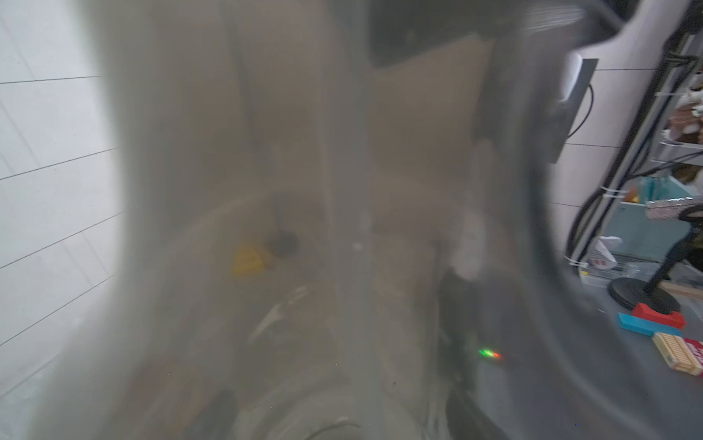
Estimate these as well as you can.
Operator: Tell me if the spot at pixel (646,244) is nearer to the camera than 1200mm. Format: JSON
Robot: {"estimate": true}
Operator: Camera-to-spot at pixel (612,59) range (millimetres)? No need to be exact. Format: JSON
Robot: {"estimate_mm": 510}
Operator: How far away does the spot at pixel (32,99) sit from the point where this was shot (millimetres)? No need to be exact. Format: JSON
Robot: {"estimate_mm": 448}
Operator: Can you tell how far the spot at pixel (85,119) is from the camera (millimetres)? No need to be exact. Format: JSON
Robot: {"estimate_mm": 517}
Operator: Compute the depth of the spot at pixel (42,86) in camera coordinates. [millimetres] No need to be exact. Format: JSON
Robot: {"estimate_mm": 457}
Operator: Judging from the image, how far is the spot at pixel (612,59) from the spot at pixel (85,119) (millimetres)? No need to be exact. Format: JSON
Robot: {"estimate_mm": 1008}
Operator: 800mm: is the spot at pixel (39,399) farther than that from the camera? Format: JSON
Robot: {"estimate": false}
